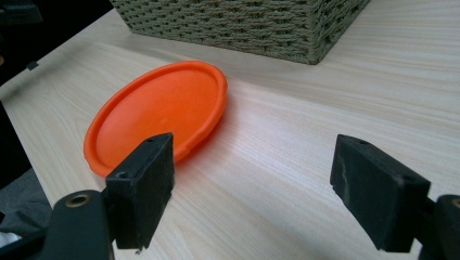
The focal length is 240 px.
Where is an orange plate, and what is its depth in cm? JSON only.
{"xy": [171, 102], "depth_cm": 25.0}
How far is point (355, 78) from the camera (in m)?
0.19
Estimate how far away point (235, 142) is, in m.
0.19
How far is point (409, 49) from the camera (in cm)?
19.3
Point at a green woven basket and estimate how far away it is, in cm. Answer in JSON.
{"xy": [290, 29], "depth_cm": 20.9}
